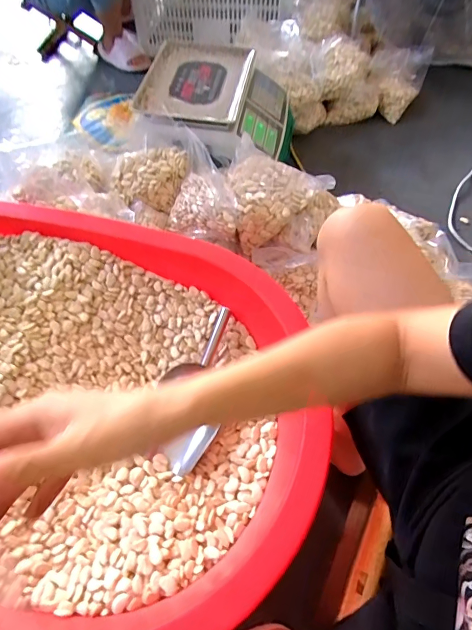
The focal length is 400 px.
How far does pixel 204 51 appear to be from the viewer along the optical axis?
0.979m

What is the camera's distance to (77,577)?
0.509 metres

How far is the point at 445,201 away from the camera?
114.3cm

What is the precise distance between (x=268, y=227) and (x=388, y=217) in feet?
0.978

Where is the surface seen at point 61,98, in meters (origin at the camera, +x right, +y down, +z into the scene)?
(-0.591, -0.731, 1.339)

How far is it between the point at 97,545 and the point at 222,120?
0.803 metres

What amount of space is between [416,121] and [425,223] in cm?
56.4

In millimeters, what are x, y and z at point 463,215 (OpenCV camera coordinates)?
(579, -255, 1011)

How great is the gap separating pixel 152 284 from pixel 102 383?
0.187 metres

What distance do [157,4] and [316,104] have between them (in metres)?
0.695

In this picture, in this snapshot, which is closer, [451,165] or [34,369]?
[34,369]

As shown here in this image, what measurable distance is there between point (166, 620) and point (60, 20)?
1.822 m

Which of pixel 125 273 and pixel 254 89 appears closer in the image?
pixel 125 273

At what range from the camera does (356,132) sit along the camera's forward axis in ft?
3.800

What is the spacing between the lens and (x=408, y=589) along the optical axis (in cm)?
33.6

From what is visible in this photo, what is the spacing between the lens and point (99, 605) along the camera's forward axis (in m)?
0.480

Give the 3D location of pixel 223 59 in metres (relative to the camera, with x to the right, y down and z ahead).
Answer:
(-0.030, -0.629, 0.975)

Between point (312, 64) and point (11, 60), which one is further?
point (11, 60)

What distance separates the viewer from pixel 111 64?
4.698ft

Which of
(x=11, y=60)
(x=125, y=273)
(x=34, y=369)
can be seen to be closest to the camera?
(x=34, y=369)

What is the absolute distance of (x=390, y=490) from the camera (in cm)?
49.4

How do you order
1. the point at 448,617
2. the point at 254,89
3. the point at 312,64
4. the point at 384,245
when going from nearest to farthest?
the point at 448,617 → the point at 384,245 → the point at 254,89 → the point at 312,64

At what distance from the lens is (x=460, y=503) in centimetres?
36.5
